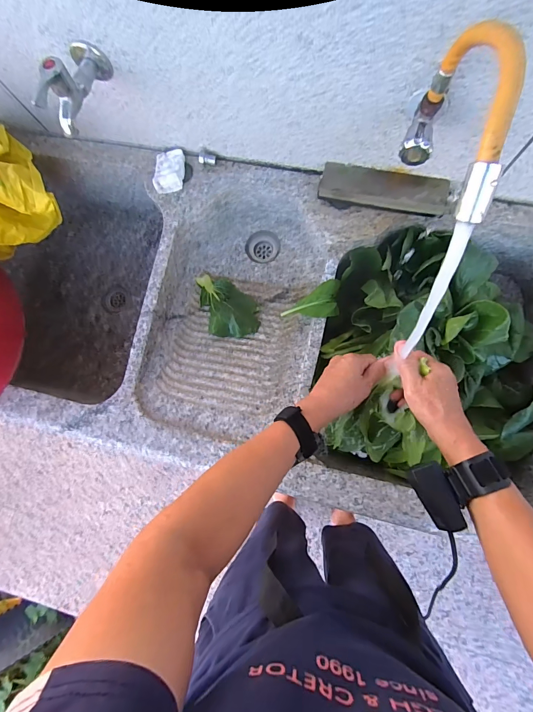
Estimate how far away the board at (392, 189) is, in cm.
54.6
